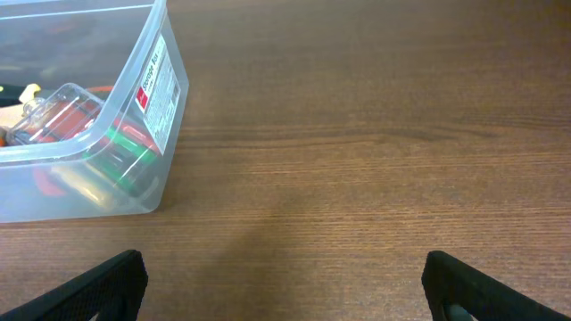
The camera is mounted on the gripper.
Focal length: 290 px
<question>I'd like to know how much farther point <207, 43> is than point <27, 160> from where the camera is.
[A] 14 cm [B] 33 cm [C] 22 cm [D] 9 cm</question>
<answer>C</answer>
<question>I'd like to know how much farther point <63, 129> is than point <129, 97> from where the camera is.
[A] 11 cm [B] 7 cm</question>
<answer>B</answer>
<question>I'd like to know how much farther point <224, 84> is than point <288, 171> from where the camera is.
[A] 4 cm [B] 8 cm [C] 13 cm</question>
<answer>B</answer>
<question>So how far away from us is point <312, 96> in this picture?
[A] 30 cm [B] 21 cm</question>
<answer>A</answer>
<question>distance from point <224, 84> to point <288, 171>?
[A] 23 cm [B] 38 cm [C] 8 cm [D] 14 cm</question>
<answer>D</answer>
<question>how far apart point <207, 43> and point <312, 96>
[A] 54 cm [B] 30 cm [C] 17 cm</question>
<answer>C</answer>
